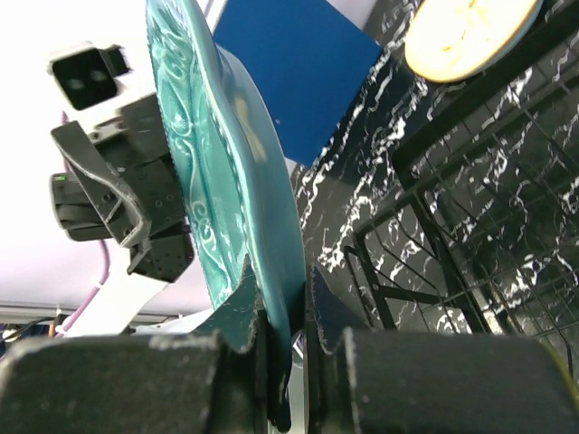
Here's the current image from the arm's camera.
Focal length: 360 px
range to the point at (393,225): 23 in.
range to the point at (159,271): 16 in.
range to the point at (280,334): 4 in.
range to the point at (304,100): 27 in.
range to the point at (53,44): 22 in.
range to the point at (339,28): 25 in.
